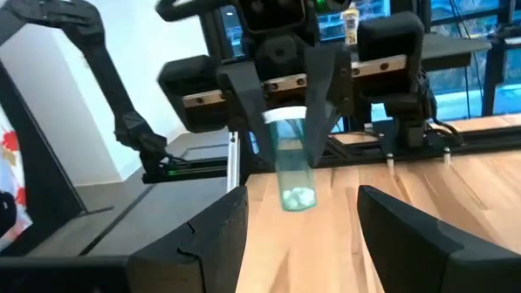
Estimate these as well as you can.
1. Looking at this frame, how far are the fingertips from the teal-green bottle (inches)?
It's 1.6 inches.
